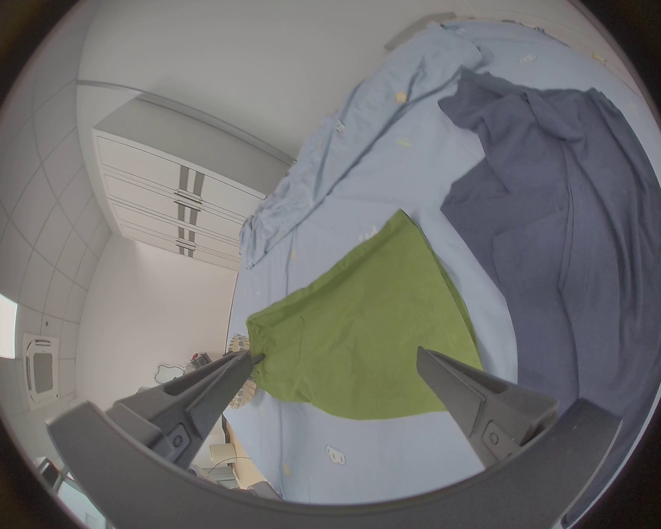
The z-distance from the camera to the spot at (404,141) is 31.6 cm.
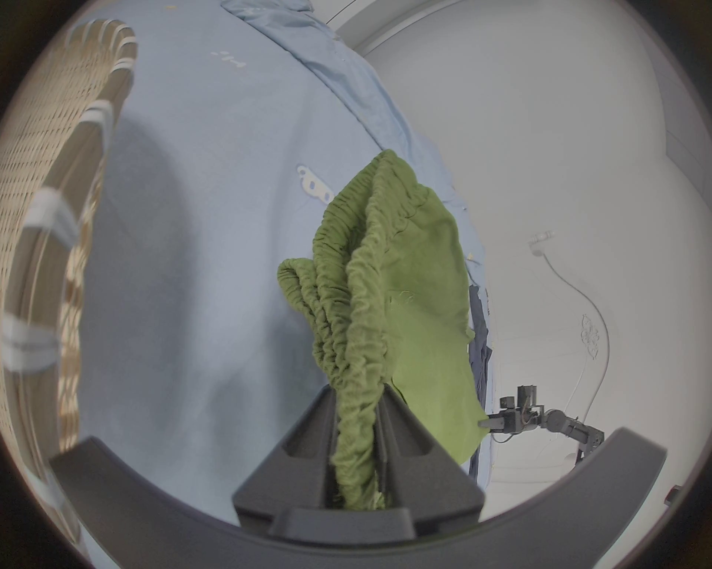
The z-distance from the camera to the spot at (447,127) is 101.3 cm.
